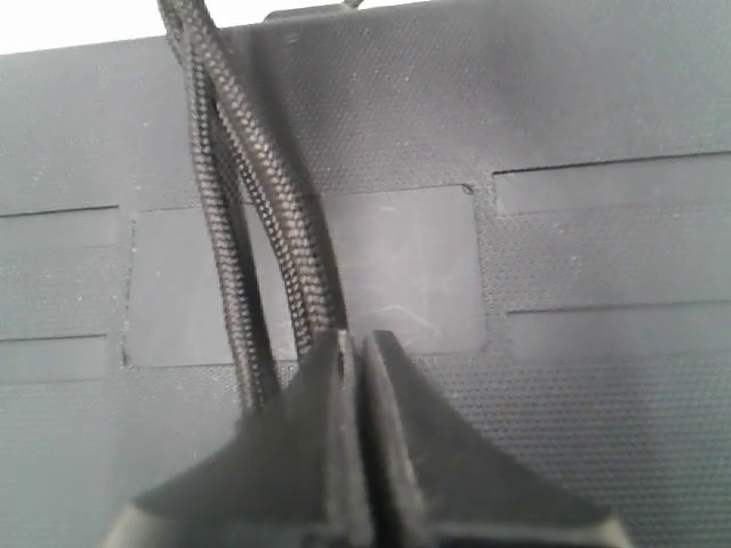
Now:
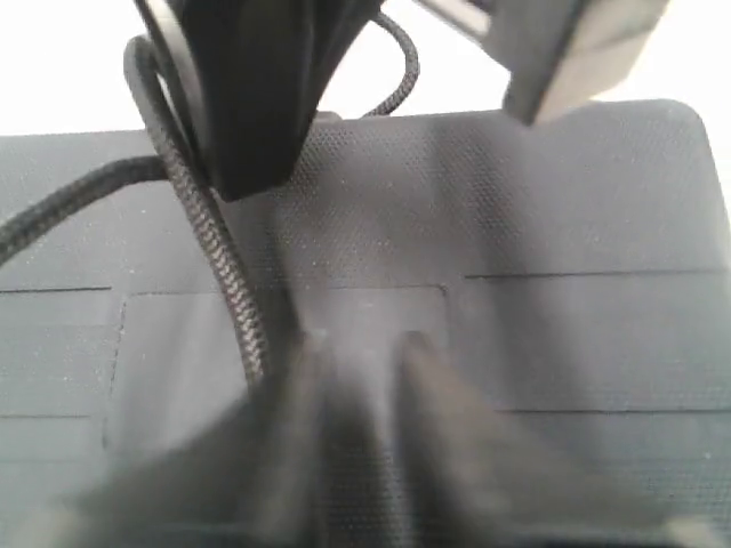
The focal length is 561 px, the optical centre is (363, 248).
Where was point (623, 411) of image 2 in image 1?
[669, 302]
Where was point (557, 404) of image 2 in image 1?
[598, 299]
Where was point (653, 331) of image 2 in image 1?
[702, 217]
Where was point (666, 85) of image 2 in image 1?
out of view
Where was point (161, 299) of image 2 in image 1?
[171, 214]
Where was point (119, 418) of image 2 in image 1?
[138, 336]
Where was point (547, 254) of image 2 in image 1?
[584, 141]
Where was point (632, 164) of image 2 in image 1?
[676, 38]
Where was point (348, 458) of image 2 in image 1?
moved
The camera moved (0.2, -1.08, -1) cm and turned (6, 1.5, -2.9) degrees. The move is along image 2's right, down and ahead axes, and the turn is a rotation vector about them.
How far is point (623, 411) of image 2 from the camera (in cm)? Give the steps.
In image 1: (669, 302)
Lens distortion: small
Without the rotation = (669, 302) rotated by (-6, -1.5, 2.9) degrees = (651, 376)
Parallax in y = 376 - 411 = -35 px
Pixels from centre = 376 - 248 = 128 px
Depth = (focal length · move down - pixels from centre · move ahead) / parallax = (561 · (-1.08) - 128 · (-1)) / (-35) = (-605.88 - (-128)) / (-35) = -477.88 / (-35) = 13.7 cm
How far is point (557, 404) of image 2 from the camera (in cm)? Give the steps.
In image 1: (598, 299)
Lens distortion: small
Without the rotation = (598, 299) rotated by (-6, -1.5, 2.9) degrees = (580, 370)
Parallax in y = 370 - 404 = -34 px
Pixels from centre = 370 - 248 = 122 px
Depth = (focal length · move down - pixels from centre · move ahead) / parallax = (561 · (-1.08) - 122 · (-1)) / (-34) = (-605.88 - (-122)) / (-34) = -483.88 / (-34) = 14.2 cm
